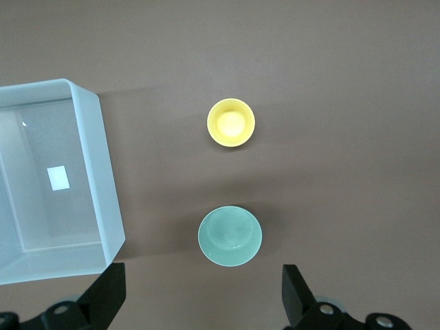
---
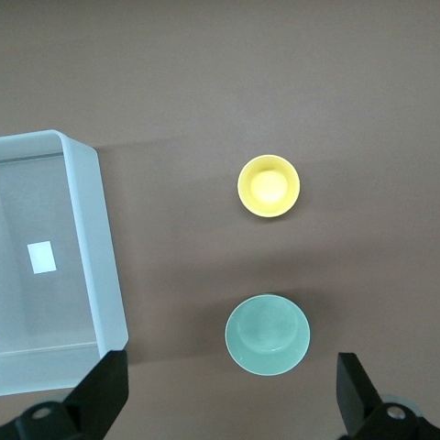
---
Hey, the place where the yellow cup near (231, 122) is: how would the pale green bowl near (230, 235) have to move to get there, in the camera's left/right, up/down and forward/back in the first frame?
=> right: 0.1 cm, up: 22.7 cm, back: 4.6 cm
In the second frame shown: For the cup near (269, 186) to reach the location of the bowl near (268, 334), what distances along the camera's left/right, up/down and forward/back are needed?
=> left: 0.0 cm, down: 22.8 cm, forward: 3.5 cm
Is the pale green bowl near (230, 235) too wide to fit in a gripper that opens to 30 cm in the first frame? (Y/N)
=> N
